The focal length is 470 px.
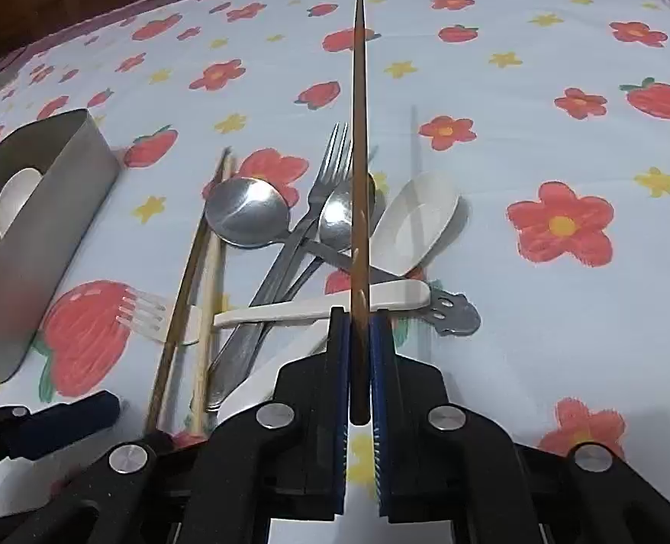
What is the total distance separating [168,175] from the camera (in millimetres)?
317

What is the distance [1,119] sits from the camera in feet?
1.760

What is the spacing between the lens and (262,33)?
1.465 ft

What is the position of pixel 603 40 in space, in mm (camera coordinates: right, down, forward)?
(221, -184, 305)

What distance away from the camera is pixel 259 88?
366 millimetres

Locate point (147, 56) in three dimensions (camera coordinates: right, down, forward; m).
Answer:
(-0.234, -0.255, 0.499)

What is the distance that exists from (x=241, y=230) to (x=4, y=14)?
1926 mm

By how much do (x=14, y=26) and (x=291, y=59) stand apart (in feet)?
5.691

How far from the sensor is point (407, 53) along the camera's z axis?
347mm

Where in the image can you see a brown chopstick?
(359, 152)

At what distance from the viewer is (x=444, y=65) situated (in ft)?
1.063

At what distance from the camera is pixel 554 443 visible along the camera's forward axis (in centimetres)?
15.3

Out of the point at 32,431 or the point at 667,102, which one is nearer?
the point at 32,431

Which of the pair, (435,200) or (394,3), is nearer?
(435,200)

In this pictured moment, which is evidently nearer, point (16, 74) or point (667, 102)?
point (667, 102)

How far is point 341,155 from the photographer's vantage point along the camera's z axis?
0.283 metres

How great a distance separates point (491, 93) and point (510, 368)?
19.9 cm

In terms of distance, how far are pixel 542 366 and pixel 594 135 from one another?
0.155 meters
